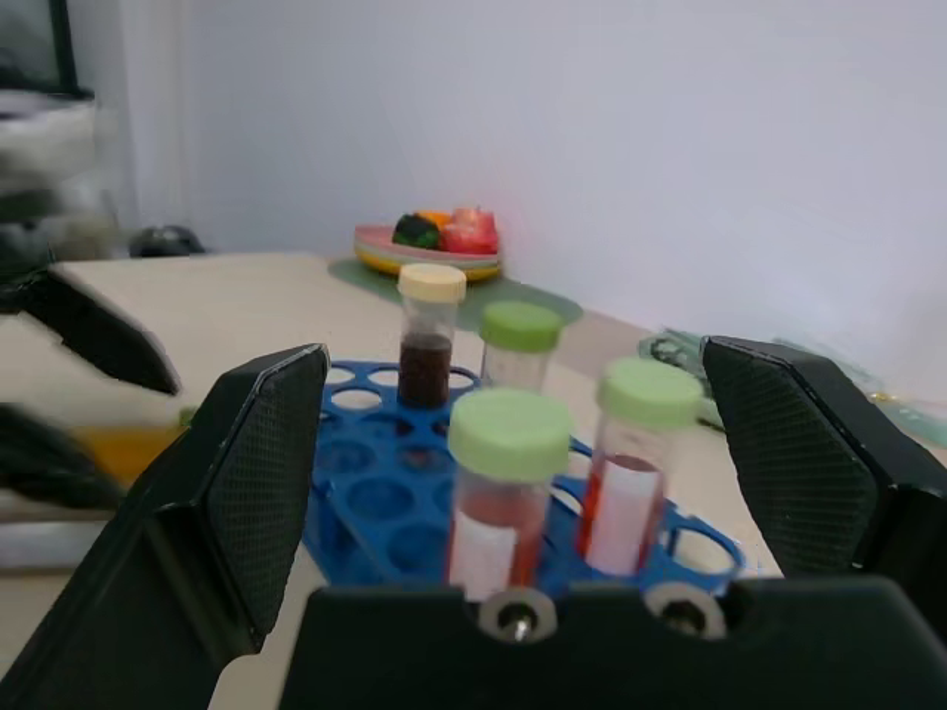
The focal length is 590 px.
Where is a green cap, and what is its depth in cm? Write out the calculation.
Location: (508, 435)
Edge pixels: (450, 428), (569, 443)
Size in the image = √((569 - 450)² + (443 - 428)²) = 120 px
Physical size ≈ 3.2 cm
Depth = focal length · physical size / size in the image = 590 · 3.2 / 120 = 15.7 cm
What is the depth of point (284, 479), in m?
0.081
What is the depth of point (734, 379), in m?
0.091
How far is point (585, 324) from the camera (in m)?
0.641
